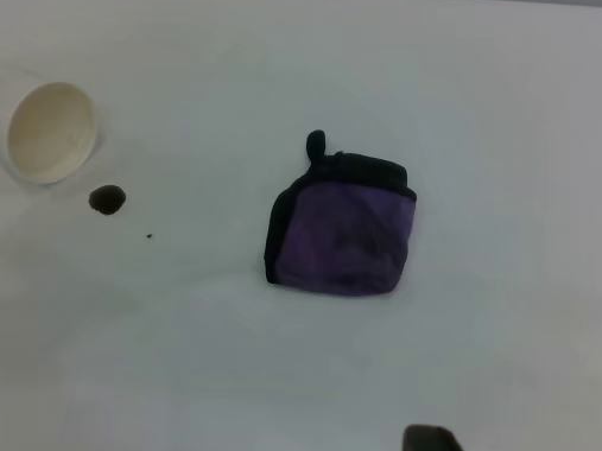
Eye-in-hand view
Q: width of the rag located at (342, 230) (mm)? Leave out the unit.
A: 112
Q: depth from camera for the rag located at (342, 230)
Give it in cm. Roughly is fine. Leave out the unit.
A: 56
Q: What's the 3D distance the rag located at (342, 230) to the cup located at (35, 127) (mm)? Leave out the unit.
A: 276
